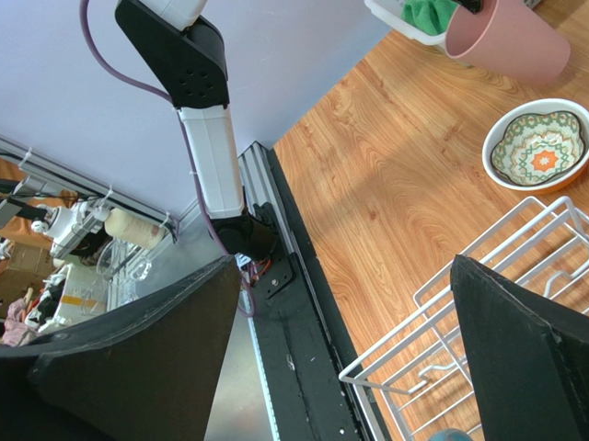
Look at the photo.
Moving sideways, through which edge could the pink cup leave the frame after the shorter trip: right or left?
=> right
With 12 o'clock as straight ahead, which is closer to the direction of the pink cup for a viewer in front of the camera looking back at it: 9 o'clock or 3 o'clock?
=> 9 o'clock
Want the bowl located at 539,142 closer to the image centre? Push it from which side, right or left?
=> right
